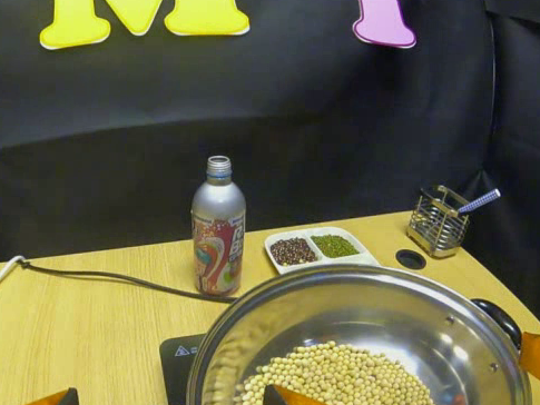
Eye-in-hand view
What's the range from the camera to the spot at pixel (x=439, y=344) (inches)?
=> Depth: 11 in.
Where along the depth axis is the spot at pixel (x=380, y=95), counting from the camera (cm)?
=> About 68 cm from the camera.
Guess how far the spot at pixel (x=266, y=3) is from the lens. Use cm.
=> Around 52 cm.
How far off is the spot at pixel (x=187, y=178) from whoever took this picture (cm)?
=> 59 cm.
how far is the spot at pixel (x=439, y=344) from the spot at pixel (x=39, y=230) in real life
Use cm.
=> Approximately 60 cm.
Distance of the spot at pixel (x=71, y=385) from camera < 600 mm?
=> yes
